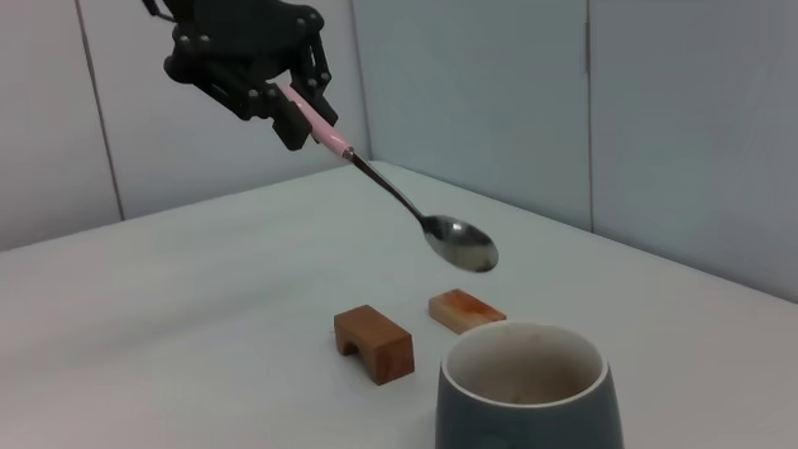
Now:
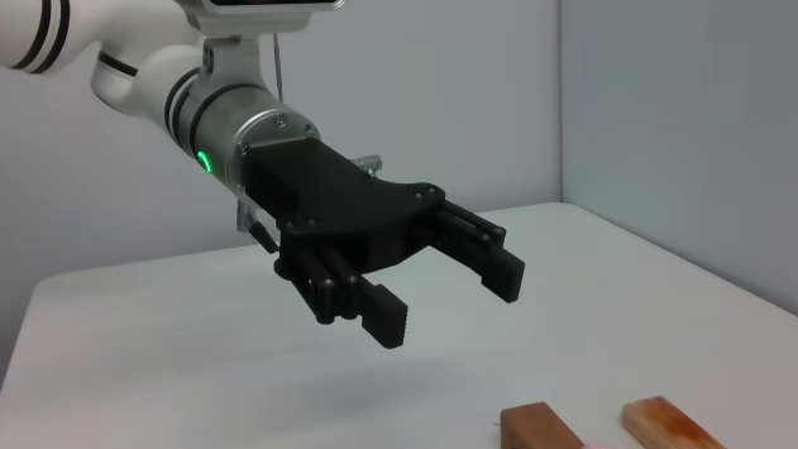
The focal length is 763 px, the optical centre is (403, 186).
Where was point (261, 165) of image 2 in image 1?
moved
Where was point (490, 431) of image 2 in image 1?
[327, 338]
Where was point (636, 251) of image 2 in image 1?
[436, 190]
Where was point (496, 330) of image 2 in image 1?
[325, 266]
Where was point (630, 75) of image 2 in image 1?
[414, 42]
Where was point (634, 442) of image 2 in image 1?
[439, 325]
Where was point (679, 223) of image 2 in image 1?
[466, 162]
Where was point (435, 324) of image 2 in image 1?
[271, 269]
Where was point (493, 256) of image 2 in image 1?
moved
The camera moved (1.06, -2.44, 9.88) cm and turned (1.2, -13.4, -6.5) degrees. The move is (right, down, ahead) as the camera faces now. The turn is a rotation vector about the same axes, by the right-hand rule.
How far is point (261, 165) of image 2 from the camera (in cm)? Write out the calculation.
Match in image 1: it moved, so can't triangulate
Depth by eye ≈ 39.2 cm
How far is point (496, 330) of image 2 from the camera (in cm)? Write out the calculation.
Match in image 1: (325, 266)
Lens distortion: small
Corrected for the turn = (325, 266) rotated by (-1.2, 13.4, 6.5) degrees = (494, 283)
Disparity in y = 283 - 330 = -47 px
Pixels from centre = 283 - 186 = 97 px
Depth = (focal length × move down - pixels from centre × move ahead) / disparity = (763 × (-2.44) - 97 × 9.88) / (-47) = (-1861.72 - 958.36) / (-47) = -2820.08 / (-47) = 60.0 cm
